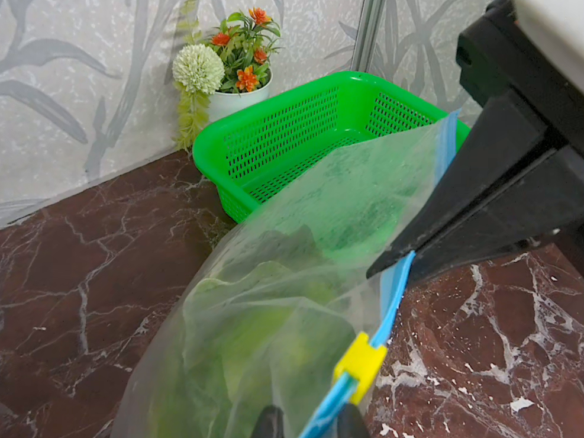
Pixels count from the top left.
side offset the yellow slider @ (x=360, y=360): 1.2cm to the right
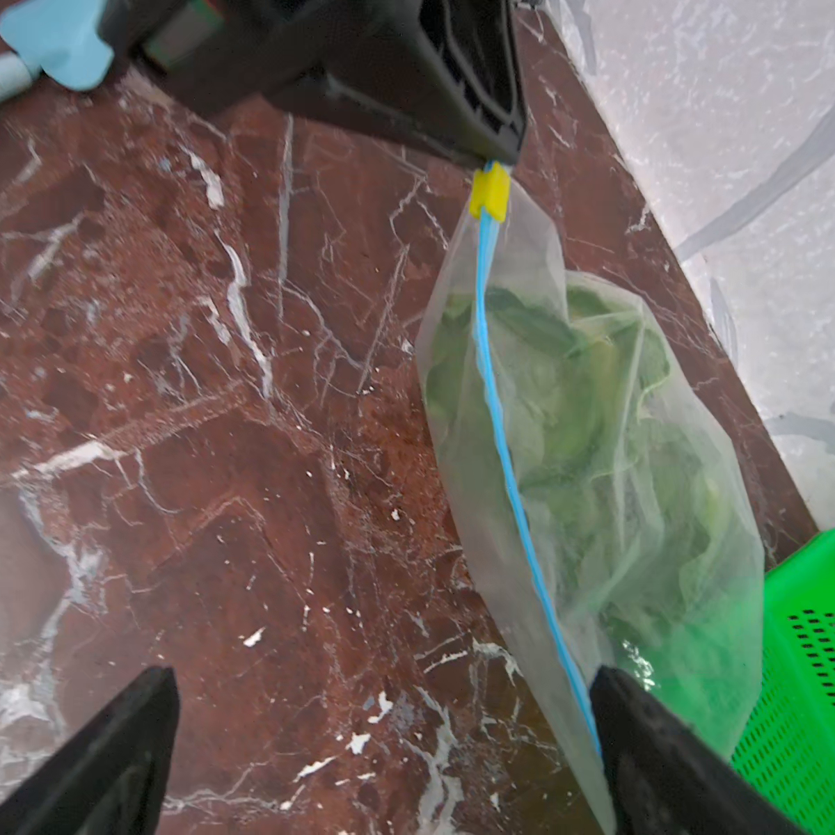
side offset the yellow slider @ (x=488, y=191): 3.1cm to the right
